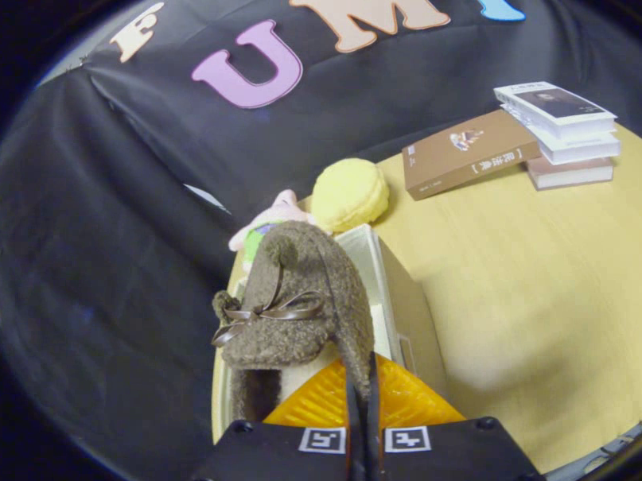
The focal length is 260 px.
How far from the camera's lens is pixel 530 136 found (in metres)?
0.31

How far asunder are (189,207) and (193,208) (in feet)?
0.06

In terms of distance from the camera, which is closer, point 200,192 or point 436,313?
point 436,313

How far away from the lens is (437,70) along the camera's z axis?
532mm

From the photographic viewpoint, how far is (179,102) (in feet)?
2.13

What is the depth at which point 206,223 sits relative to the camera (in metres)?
0.87

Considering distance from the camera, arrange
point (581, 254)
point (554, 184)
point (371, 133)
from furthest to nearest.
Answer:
point (371, 133), point (554, 184), point (581, 254)

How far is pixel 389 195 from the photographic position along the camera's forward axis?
532 millimetres

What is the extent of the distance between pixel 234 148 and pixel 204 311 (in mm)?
597

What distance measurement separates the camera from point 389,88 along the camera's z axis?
2.008 feet

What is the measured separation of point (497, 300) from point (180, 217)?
893 millimetres

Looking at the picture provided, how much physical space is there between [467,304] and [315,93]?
72.5 centimetres

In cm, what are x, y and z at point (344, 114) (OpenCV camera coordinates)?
(5.2, -43.4, 69.9)

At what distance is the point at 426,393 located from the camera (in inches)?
3.43

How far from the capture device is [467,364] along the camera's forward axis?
253mm

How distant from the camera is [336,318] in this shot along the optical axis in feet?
0.41

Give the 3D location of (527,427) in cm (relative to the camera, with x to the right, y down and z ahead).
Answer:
(22.2, 24.5, 14.5)

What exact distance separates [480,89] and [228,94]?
75.6 cm

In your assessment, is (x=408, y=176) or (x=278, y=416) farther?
(x=408, y=176)

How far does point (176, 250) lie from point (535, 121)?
99.2 cm

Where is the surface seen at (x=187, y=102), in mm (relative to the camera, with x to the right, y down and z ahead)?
(-464, -520, 660)

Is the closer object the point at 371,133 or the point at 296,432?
the point at 296,432

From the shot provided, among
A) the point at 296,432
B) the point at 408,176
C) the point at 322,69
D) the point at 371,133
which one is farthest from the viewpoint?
the point at 371,133
